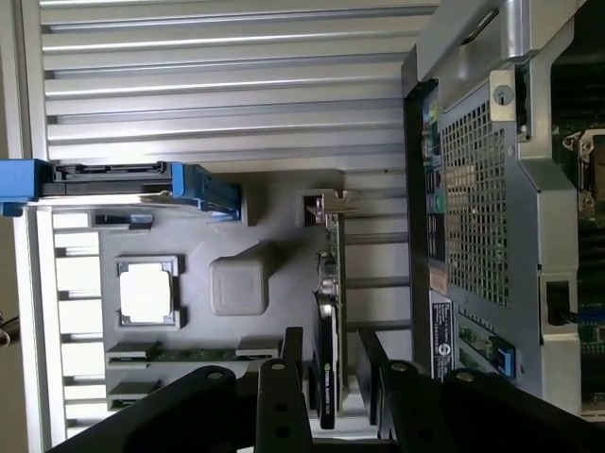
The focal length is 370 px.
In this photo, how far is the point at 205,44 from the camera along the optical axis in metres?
0.33

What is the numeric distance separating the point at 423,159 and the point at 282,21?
17.2cm

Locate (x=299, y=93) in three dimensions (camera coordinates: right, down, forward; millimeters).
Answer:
(-2, -120, 326)

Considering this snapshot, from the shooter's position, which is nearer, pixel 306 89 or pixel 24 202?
pixel 24 202

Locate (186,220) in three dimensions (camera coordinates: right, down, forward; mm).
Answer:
(-101, -9, 326)

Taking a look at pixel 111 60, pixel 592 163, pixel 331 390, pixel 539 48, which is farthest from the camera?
pixel 111 60

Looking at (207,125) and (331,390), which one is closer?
(331,390)

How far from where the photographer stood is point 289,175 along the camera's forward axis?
326 millimetres

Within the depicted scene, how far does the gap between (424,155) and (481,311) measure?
0.14 metres

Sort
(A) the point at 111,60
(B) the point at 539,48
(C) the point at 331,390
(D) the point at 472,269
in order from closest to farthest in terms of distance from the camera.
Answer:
1. (B) the point at 539,48
2. (D) the point at 472,269
3. (C) the point at 331,390
4. (A) the point at 111,60

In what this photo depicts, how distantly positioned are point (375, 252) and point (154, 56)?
10.36 inches

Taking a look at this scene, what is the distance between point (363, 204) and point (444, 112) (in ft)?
0.33

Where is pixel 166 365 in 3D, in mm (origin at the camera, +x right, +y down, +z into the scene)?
(-111, 111, 304)

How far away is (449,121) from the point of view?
0.26m

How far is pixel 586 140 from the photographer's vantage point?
0.30 metres

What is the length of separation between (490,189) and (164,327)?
0.888 feet

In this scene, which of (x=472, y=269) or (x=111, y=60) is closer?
(x=472, y=269)

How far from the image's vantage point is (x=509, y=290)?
184mm

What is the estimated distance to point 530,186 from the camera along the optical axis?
0.16 meters

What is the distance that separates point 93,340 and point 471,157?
349mm

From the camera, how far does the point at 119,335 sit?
326 mm

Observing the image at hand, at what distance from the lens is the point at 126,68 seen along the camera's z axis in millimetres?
330

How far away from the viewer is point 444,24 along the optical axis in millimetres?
217
